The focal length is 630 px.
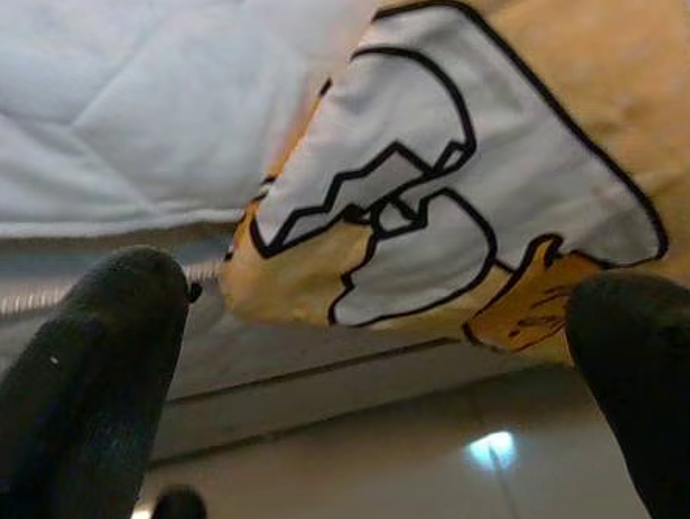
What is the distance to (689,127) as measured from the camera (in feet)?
1.17

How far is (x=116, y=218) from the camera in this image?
0.31m

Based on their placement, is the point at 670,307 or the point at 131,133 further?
the point at 131,133

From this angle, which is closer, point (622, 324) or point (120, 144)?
point (622, 324)

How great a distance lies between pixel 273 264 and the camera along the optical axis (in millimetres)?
335

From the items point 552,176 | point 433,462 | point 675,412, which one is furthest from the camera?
point 433,462

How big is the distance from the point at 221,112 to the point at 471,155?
13.5cm

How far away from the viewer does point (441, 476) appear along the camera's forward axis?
813mm

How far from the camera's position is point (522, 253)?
396 mm

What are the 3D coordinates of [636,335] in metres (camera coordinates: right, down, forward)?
(0.038, 0.010, 0.084)

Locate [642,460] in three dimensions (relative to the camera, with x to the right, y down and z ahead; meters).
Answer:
(0.039, 0.026, 0.084)

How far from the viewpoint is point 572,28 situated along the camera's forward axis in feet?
1.08

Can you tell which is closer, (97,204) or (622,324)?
(622,324)

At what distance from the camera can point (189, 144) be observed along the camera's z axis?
0.32 meters

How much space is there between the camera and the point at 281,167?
1.080 ft

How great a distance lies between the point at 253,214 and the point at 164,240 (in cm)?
5.0

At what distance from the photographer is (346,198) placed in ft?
1.10

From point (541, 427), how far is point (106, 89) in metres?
0.73

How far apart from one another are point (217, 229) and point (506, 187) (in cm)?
16.4

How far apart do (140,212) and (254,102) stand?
8.2cm

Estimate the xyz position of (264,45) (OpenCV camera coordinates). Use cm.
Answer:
(-4.3, -11.4, 33.3)

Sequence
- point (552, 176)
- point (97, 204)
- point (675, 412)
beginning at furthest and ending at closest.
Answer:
point (552, 176) > point (97, 204) > point (675, 412)

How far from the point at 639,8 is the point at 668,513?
32.5 cm
